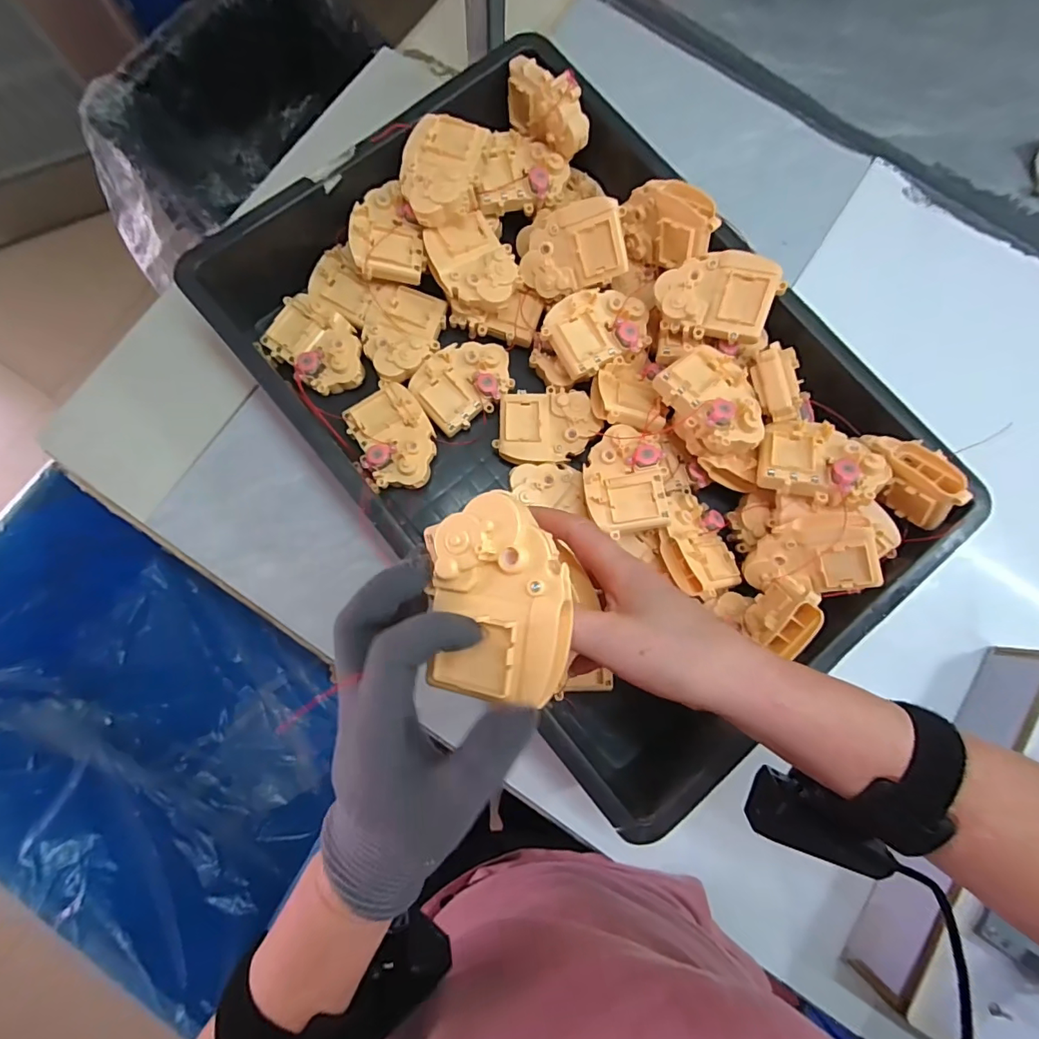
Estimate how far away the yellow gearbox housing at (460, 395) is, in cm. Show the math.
Edge pixels: (423, 409), (507, 350)
Actual size ≈ 10.1 cm
Size in the image = √((507 - 423)² + (409 - 350)²) = 103 px
Focal length ≈ 490 px
Depth = focal length · actual size / size in the image = 490 · 10.1 / 103 = 48.0 cm
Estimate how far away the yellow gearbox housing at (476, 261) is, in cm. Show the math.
Edge pixels: (462, 216), (493, 311)
Actual size ≈ 9.6 cm
Size in the image = √((493 - 462)² + (311 - 216)²) = 100 px
Depth = focal length · actual size / size in the image = 490 · 9.6 / 100 = 47.0 cm
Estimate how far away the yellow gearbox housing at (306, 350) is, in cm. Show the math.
Edge pixels: (274, 317), (363, 379)
Actual size ≈ 10.6 cm
Size in the image = √((363 - 274)² + (379 - 317)²) = 108 px
Depth = focal length · actual size / size in the image = 490 · 10.6 / 108 = 48.1 cm
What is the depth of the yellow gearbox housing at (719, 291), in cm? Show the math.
Edge pixels: (653, 286), (786, 286)
Actual size ≈ 11.8 cm
Size in the image = 786 - 653 = 133 px
Depth = focal length · actual size / size in the image = 490 · 11.8 / 133 = 43.5 cm
